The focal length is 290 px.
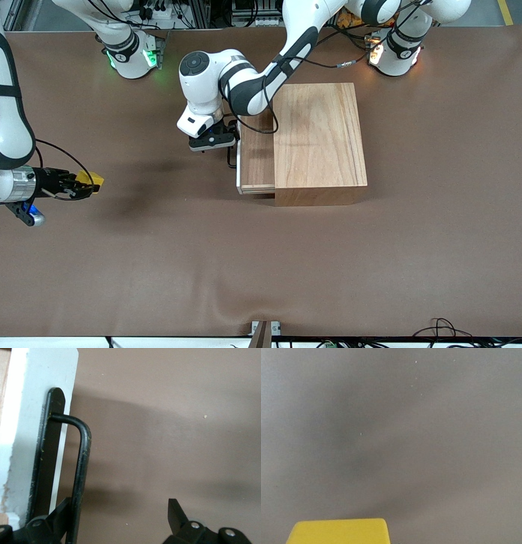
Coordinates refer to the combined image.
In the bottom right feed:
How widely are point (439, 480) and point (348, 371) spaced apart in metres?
0.17

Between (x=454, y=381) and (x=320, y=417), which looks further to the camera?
(x=320, y=417)

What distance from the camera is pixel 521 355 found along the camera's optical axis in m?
0.29

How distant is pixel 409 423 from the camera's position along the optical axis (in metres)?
0.33

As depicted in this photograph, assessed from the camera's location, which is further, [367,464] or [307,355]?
[367,464]

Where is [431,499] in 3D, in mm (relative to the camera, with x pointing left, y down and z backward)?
(-50, 69, -379)

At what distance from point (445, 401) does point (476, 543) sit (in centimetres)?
21.7

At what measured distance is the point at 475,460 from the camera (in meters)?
0.35

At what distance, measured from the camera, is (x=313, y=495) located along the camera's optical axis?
1.274 ft

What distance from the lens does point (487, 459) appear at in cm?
34.5

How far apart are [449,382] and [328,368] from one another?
125 millimetres

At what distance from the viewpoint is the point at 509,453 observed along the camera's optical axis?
13.34 inches

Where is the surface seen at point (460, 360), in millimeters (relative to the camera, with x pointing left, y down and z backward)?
(-65, -83, -290)

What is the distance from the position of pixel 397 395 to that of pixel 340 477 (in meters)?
0.13

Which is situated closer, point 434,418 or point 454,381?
point 454,381

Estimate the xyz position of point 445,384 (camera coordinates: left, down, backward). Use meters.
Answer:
(-0.053, -0.062, -0.303)

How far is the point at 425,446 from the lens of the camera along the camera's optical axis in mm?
341

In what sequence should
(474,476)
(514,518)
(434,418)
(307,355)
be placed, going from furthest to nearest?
(514,518), (474,476), (434,418), (307,355)

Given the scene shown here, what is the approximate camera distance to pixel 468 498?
0.37 metres

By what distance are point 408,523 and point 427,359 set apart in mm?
221

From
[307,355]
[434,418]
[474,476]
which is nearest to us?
[307,355]

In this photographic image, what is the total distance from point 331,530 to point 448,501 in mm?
249

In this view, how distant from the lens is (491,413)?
1.038ft
